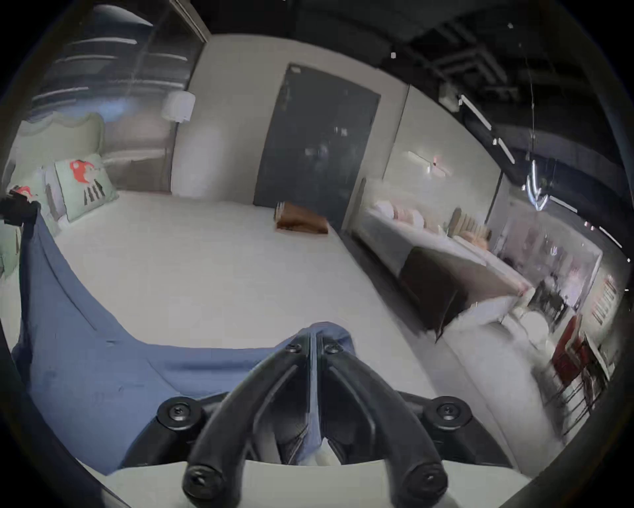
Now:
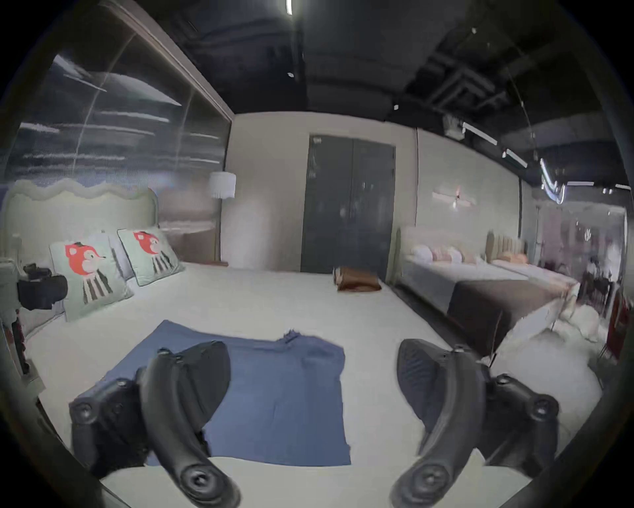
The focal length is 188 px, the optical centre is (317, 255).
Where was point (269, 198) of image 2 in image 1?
[229, 125]
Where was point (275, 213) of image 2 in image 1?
[233, 142]
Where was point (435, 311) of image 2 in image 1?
[387, 270]
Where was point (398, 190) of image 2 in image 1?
[373, 140]
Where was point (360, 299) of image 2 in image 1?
[298, 242]
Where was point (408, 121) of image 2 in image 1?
[403, 74]
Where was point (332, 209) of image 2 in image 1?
[296, 144]
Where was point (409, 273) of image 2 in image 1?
[367, 225]
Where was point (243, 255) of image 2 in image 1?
[191, 184]
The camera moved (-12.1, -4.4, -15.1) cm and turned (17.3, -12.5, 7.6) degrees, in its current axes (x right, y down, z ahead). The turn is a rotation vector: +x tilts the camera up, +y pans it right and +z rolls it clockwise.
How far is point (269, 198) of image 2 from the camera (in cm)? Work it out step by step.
In image 1: (229, 125)
Lens distortion: too large to triangulate
Depth by eye ≈ 279.6 cm
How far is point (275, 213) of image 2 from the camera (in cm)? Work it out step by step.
In image 1: (233, 142)
Lens distortion: too large to triangulate
Depth by eye ≈ 283.7 cm
